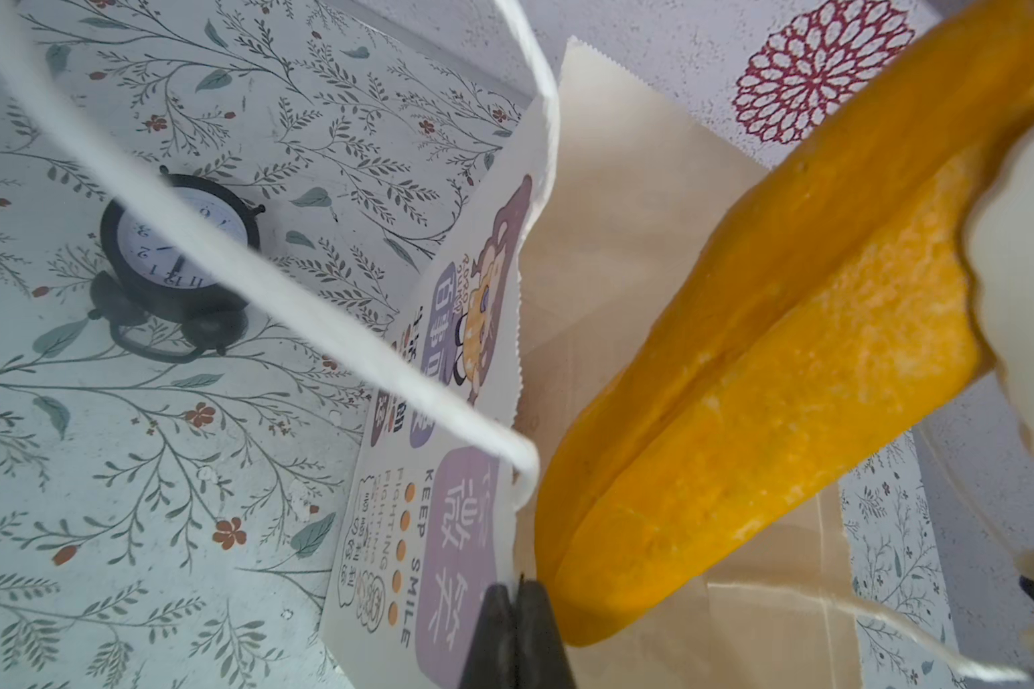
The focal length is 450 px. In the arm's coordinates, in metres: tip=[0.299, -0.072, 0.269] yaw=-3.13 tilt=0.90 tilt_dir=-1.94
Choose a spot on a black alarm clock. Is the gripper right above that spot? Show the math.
Black alarm clock: pixel (158, 284)
Spot straight below the gripper: (357, 556)
Error right in the picture ≈ -0.142 m
Error up in the picture ≈ 0.155 m
Picture right, in the arm's axes = (cos(yaw), sin(yaw)) = (cos(-3.13), sin(-3.13)) = (-1.000, -0.012)
Picture up, in the arm's axes = (-sin(yaw), cos(yaw)) = (0.012, -1.000)
Move = error right × picture right + error up × picture up = -0.142 × (-1.000, -0.012) + 0.155 × (0.012, -1.000) = (0.144, -0.153) m
Target = tip + move = (0.299, -0.072) + (0.144, -0.153) = (0.443, -0.225) m
Length of the move = √(0.144² + (-0.153)²) = 0.210 m
Lined up (within 0.02 m)? 0.210 ≥ 0.02, so no
